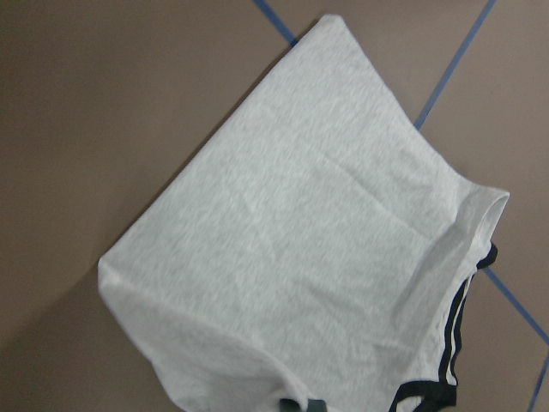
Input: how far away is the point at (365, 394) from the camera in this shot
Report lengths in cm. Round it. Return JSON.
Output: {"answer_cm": 39}
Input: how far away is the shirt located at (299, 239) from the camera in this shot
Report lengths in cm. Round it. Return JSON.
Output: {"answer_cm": 37}
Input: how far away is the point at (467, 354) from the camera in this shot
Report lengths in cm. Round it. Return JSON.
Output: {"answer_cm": 48}
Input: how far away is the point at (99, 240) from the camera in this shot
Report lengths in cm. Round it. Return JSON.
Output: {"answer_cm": 30}
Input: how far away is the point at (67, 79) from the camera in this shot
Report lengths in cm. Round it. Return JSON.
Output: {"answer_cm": 29}
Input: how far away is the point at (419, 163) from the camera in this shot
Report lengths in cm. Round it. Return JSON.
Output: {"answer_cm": 44}
